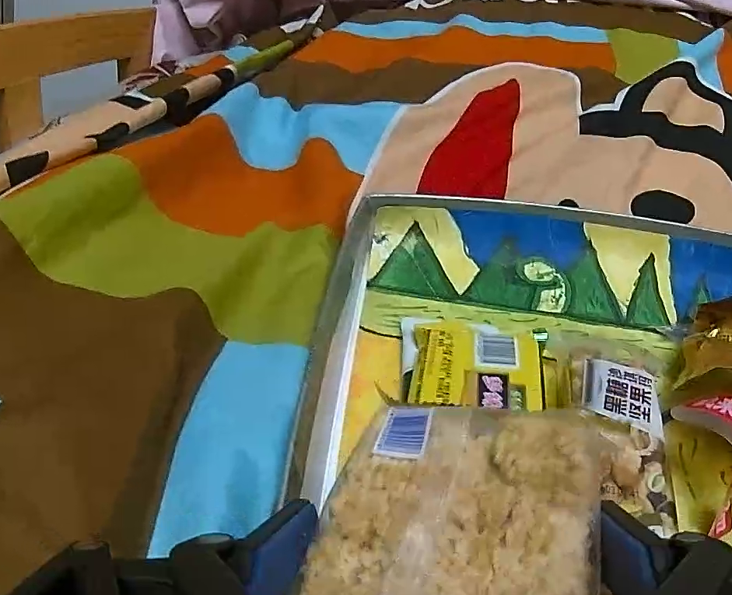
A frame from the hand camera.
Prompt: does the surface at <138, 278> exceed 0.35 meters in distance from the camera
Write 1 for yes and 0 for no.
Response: 0

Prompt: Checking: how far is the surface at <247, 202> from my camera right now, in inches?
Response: About 12.4 inches

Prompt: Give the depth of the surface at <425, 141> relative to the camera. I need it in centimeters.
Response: About 36.0 centimeters

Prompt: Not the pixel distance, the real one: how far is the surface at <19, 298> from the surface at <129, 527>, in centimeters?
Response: About 10.9 centimeters

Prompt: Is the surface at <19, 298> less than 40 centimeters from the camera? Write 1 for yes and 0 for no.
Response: 1

